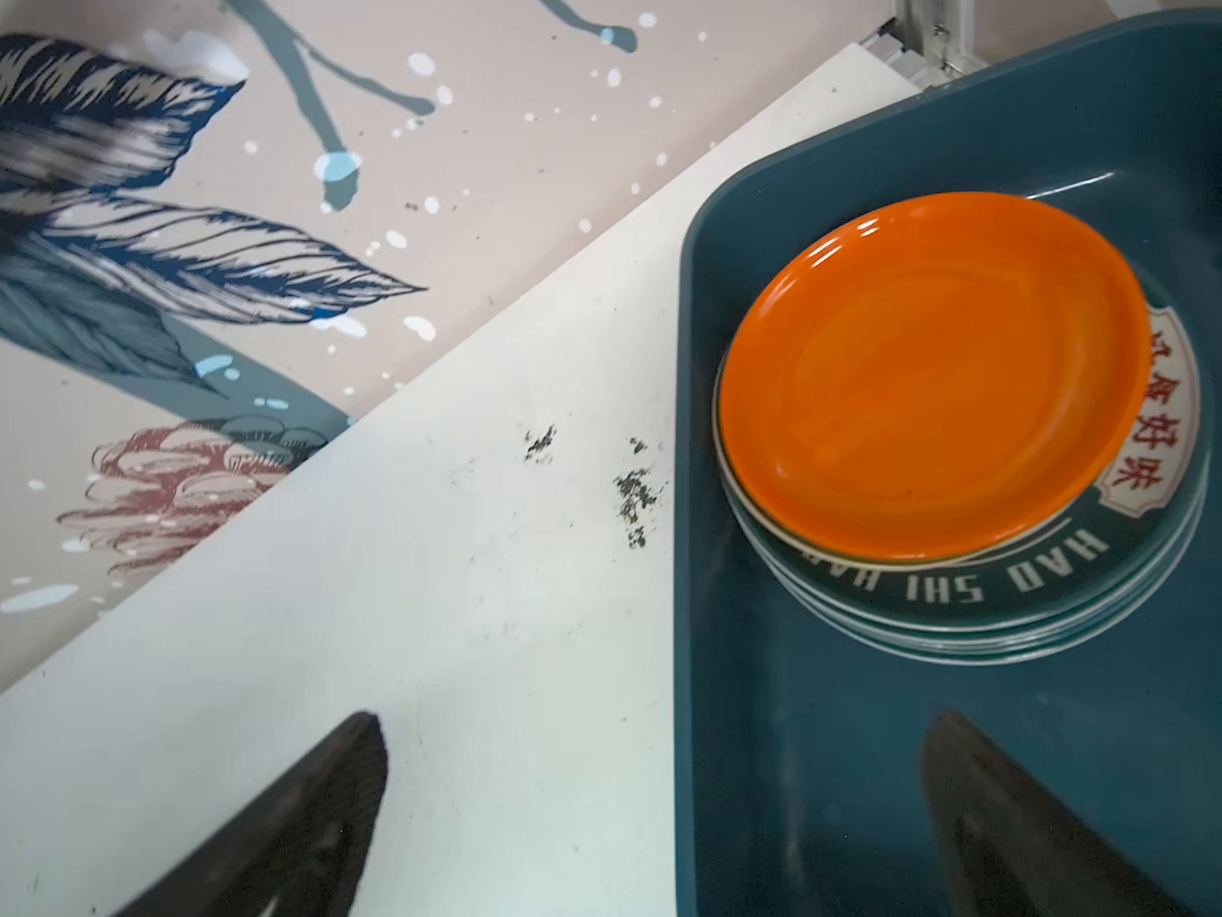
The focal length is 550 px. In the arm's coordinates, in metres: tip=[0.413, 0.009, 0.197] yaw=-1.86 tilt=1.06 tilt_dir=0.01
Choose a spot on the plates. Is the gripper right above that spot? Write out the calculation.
Plates: at (931, 371)
Spot straight below the gripper: (844, 750)
Offset right in the image ≈ 0.067 m
Offset up in the image ≈ 0.122 m
Image right, in the arm's axes = (cos(yaw), sin(yaw)) = (cos(-1.86), sin(-1.86)) = (-0.285, -0.958)
Image up, in the arm's axes = (-sin(yaw), cos(yaw)) = (0.958, -0.285)
Move = offset right × image right + offset up × image up = 0.067 × (-0.285, -0.958) + 0.122 × (0.958, -0.285) = (0.098, -0.099) m
Goal = tip + move = (0.413, 0.009) + (0.098, -0.099) = (0.511, -0.090) m
Length of the move = √(0.098² + (-0.099)²) = 0.139 m
Lined up (within 0.02 m)? 0.139 ≥ 0.02, so no
